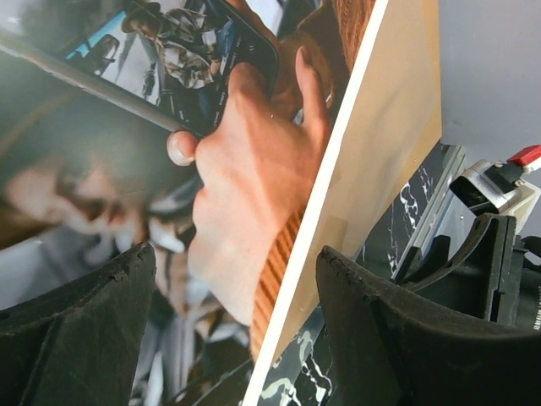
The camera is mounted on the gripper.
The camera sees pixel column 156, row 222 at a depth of 6.6 inches.
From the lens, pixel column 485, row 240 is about 9.7 inches away.
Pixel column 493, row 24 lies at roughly 16.6 inches from the camera.
